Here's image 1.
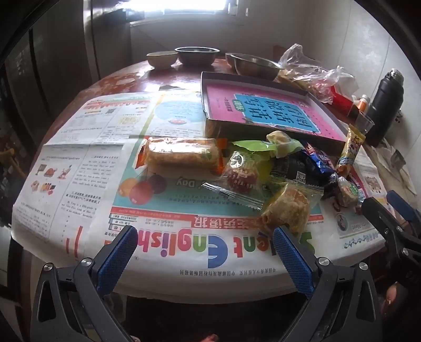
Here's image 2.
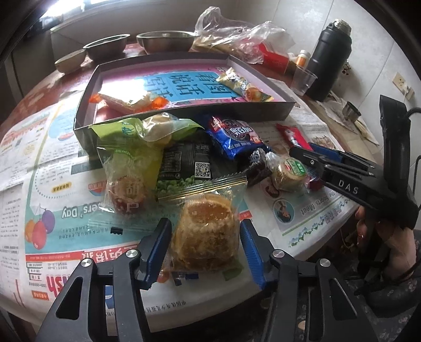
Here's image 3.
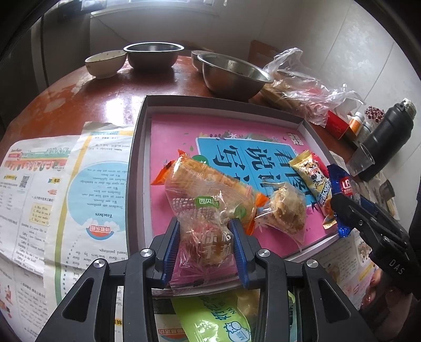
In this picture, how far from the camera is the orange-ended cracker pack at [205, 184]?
12.9 centimetres
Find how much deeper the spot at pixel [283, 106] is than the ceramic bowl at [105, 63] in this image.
10.5 centimetres
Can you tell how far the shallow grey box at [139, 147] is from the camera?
15.3 centimetres
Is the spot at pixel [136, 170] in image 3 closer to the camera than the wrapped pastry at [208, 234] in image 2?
No
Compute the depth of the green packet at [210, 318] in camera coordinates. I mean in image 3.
7.6 centimetres
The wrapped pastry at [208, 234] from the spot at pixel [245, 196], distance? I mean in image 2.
6.6 centimetres
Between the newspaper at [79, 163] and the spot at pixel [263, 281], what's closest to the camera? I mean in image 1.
The spot at pixel [263, 281]
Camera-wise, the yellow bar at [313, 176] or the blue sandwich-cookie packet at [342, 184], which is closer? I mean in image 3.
The blue sandwich-cookie packet
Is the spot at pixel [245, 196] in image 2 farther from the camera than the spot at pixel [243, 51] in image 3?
No
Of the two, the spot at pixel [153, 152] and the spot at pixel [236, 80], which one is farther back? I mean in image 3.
The spot at pixel [236, 80]
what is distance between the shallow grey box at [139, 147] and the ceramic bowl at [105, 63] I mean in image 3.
28.9 centimetres
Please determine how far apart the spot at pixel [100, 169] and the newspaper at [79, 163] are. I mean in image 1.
4.9 centimetres
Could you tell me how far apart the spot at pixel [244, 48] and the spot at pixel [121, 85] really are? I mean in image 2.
34.2 centimetres
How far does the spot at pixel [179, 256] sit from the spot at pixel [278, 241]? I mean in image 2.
9.0 centimetres
